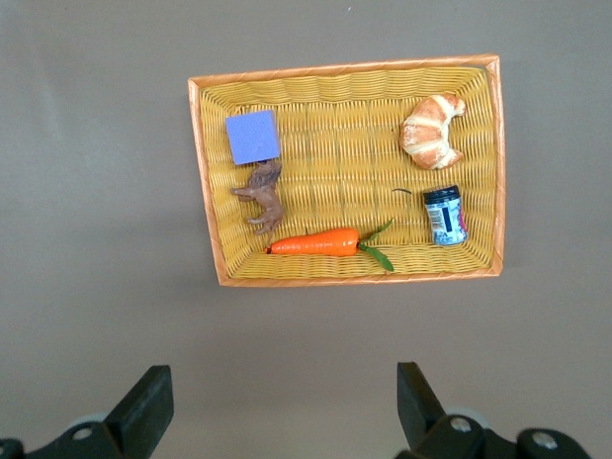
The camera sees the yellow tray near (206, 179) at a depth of 51.0cm.
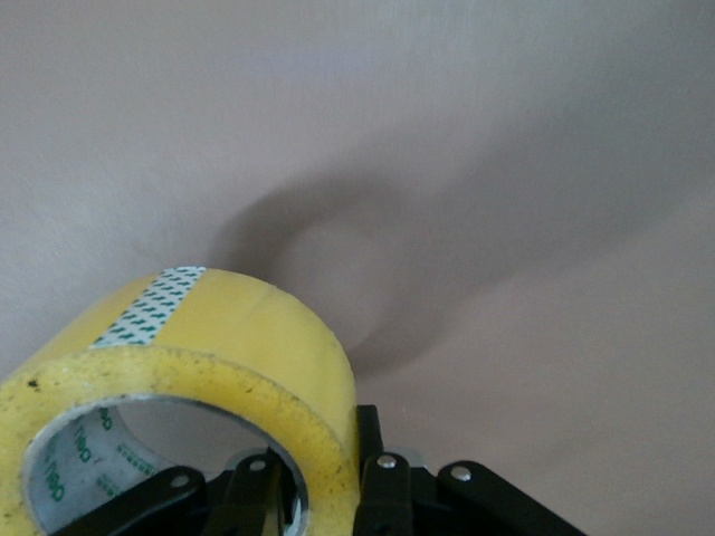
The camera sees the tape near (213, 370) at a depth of 10.9cm.
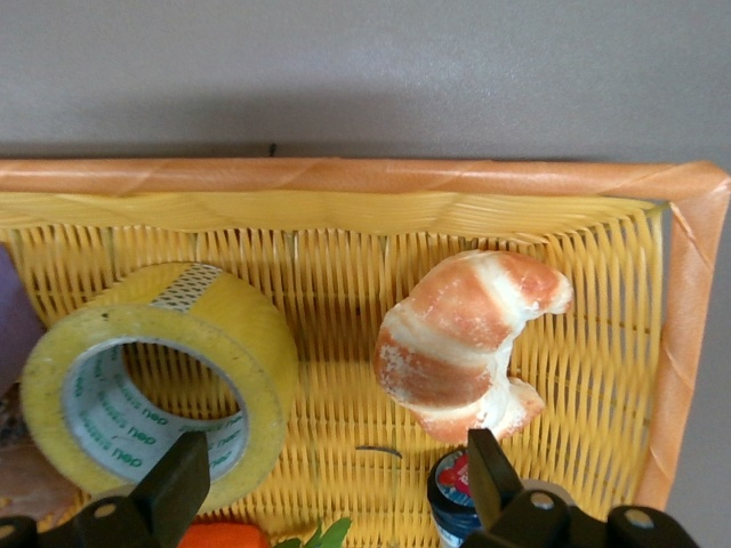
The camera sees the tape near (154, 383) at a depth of 24.3cm.
